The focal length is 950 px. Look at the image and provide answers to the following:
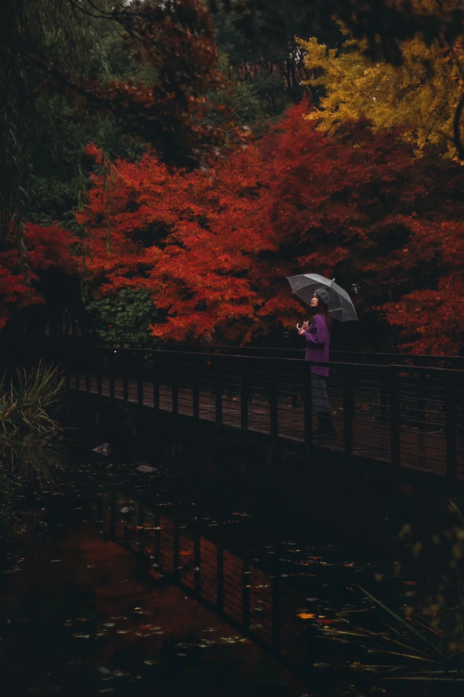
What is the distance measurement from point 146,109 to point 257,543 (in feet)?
17.1

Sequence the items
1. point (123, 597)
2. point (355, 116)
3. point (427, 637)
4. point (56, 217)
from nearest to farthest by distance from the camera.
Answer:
point (427, 637), point (123, 597), point (355, 116), point (56, 217)

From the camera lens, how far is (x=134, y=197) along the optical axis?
25111mm

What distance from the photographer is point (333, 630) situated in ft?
26.4

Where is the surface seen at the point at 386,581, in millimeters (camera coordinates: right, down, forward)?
(1510, 2279, 9274)

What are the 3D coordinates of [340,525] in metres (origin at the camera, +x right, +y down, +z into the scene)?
(1.39, 2.26, 12.13)

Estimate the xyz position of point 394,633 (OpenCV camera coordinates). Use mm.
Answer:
(1334, 2340, 7784)

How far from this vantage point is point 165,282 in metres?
22.5

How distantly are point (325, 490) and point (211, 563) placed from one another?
353 centimetres

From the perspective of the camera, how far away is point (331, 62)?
2020 cm

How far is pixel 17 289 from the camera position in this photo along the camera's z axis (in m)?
25.1

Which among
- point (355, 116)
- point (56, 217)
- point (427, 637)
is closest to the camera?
point (427, 637)

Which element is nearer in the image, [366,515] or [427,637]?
[427,637]

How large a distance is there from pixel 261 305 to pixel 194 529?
9579mm

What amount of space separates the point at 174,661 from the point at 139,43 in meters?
5.87

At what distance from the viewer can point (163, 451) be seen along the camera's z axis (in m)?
20.0

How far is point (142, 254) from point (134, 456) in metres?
7.64

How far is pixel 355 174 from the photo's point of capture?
19629 millimetres

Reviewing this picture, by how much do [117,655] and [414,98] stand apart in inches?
499

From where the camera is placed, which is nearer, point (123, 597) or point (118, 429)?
point (123, 597)

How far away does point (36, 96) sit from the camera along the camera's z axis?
1053 cm

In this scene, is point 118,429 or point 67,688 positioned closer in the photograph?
point 67,688

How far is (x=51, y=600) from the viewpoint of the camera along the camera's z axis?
29.6 feet
